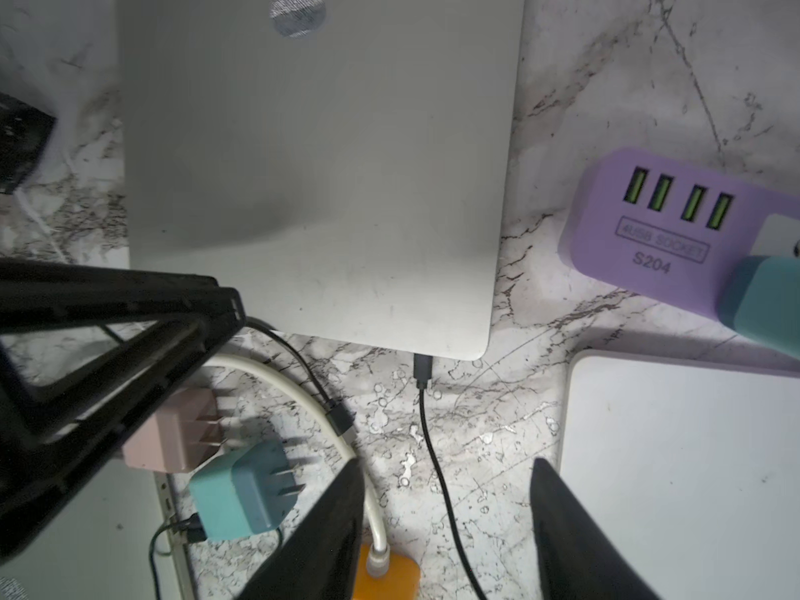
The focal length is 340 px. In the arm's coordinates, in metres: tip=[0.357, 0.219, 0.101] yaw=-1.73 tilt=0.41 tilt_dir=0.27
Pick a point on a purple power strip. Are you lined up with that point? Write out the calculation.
Purple power strip: at (636, 246)
Spot straight below the gripper: (481, 374)
Error right in the picture ≈ 0.065 m
Error up in the picture ≈ 0.064 m
Picture right, in the arm's axes = (cos(yaw), sin(yaw)) = (cos(-1.73), sin(-1.73)) = (-0.159, -0.987)
Picture up, in the arm's axes = (-sin(yaw), cos(yaw)) = (0.987, -0.159)
Move = error right * picture right + error up * picture up = 0.065 * (-0.159, -0.987) + 0.064 * (0.987, -0.159) = (0.053, -0.074) m
New position = tip + move = (0.357, 0.219) + (0.053, -0.074) = (0.410, 0.145) m
Length of the move = sqrt(0.053^2 + (-0.074)^2) = 0.091 m
Lined up (within 0.02 m)? 0.091 >= 0.02, so no
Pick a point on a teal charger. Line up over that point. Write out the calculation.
Teal charger: at (242, 488)
Spot straight below the gripper: (481, 374)
Error right in the picture ≈ -0.131 m
Error up in the picture ≈ -0.063 m
Picture right, in the arm's axes = (cos(yaw), sin(yaw)) = (cos(-1.73), sin(-1.73)) = (-0.159, -0.987)
Picture up, in the arm's axes = (-sin(yaw), cos(yaw)) = (0.987, -0.159)
Move = error right * picture right + error up * picture up = -0.131 * (-0.159, -0.987) + (-0.063) * (0.987, -0.159) = (-0.041, 0.139) m
New position = tip + move = (0.357, 0.219) + (-0.041, 0.139) = (0.316, 0.358) m
Length of the move = sqrt((-0.041)^2 + 0.139^2) = 0.145 m
Lined up to begin with (within 0.02 m)? 0.145 >= 0.02, so no
